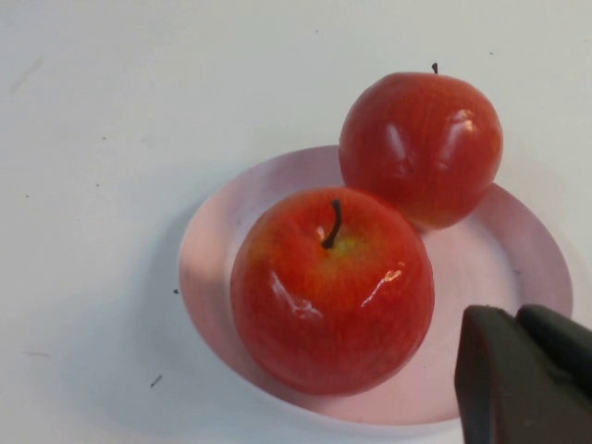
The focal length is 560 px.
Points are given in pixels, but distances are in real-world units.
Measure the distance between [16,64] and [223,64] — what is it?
0.556 ft

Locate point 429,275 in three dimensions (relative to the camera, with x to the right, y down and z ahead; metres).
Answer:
(0.051, 0.017, 0.210)

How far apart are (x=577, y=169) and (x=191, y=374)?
0.265 meters

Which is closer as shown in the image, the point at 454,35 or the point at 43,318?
the point at 43,318

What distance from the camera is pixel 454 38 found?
19.41 inches

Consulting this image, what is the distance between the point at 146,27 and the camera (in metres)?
0.513

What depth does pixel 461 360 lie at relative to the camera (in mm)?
114

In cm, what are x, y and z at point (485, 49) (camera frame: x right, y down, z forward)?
(16.3, -15.2, 47.5)

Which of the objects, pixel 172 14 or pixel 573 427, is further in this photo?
pixel 172 14

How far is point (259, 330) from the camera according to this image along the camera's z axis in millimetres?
198

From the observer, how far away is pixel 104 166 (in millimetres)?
359

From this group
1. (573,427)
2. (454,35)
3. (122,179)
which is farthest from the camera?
(454,35)

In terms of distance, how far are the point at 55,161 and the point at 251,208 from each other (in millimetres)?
142

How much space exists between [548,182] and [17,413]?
0.307 m

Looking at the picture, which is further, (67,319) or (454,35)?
(454,35)

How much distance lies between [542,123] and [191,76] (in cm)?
26.4

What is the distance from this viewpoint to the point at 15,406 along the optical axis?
23.4cm

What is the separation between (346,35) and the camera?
19.71 inches

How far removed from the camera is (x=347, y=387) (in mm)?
204

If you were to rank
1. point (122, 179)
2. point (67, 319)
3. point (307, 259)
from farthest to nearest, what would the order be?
1. point (122, 179)
2. point (67, 319)
3. point (307, 259)

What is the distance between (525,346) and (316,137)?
0.301 meters

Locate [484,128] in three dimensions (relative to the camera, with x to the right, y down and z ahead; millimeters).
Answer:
(86, -45, 251)

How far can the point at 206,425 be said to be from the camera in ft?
0.740
